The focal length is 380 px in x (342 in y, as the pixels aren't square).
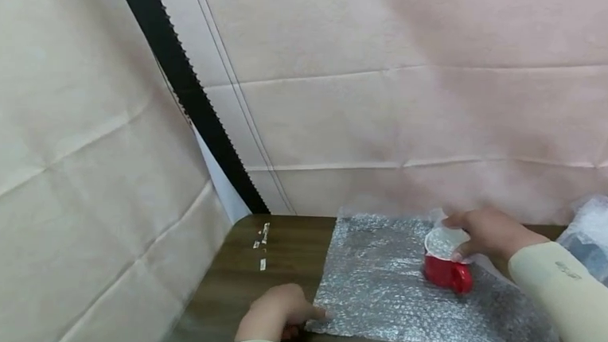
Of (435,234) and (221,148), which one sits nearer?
(435,234)

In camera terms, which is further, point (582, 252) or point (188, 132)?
point (188, 132)

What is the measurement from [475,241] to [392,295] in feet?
0.651

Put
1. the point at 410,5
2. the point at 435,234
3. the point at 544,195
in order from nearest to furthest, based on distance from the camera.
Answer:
the point at 410,5 < the point at 435,234 < the point at 544,195

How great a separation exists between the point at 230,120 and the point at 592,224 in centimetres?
64.6

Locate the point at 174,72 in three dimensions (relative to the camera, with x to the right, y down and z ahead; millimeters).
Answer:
(-194, -165, 647)

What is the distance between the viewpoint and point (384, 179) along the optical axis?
28.35 inches

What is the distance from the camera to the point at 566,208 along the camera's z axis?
0.663 m

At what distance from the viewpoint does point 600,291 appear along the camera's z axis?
1.076 feet

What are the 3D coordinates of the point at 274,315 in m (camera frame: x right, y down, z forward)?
(-0.040, 0.210, 0.494)

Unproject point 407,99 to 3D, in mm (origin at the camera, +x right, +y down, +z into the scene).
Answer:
(169, -131, 618)

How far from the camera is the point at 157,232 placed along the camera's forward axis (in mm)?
690

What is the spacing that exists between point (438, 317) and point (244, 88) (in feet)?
1.711

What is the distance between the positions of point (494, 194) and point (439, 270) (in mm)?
219

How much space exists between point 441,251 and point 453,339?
154 mm

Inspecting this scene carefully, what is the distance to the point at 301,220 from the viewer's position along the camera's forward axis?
85.2 centimetres

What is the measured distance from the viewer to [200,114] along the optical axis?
697 millimetres

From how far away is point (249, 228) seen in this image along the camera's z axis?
0.862 metres

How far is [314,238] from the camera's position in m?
0.797

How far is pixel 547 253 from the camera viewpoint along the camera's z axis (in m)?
0.397

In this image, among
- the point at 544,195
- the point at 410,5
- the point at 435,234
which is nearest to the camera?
the point at 410,5

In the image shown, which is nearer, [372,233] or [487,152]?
[487,152]

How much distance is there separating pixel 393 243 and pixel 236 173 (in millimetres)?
352
